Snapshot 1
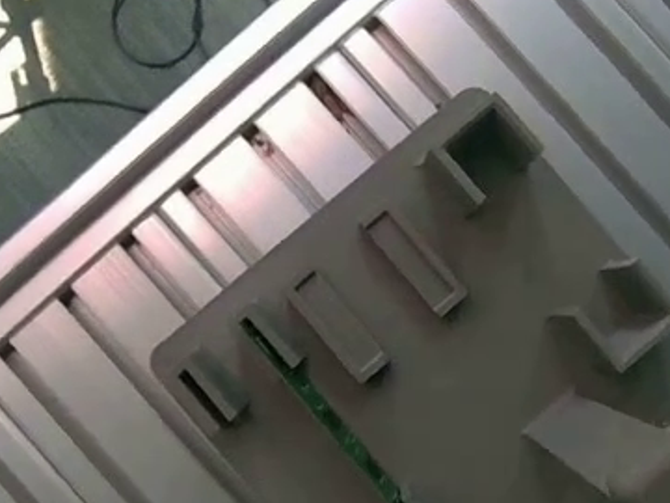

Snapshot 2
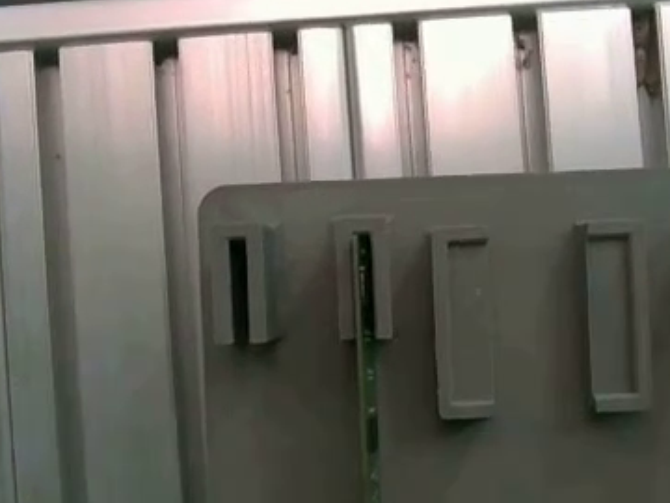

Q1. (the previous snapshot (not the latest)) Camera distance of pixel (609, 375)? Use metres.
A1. 0.340 m

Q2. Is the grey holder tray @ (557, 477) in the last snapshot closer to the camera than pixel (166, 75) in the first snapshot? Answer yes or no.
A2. Yes

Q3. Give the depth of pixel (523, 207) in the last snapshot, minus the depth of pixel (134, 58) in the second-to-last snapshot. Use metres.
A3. -0.997 m

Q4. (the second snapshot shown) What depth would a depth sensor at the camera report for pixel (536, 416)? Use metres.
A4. 0.228 m

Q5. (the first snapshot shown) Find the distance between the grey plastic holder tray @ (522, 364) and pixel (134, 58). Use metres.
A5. 1.044 m

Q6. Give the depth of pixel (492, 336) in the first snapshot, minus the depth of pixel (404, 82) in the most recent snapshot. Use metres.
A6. 0.096 m

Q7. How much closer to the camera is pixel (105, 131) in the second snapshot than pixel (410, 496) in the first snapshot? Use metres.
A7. 0.073 m

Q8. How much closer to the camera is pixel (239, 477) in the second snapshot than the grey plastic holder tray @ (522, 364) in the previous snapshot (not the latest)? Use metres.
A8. 0.110 m

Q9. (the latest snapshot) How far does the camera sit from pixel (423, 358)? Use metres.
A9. 0.230 m

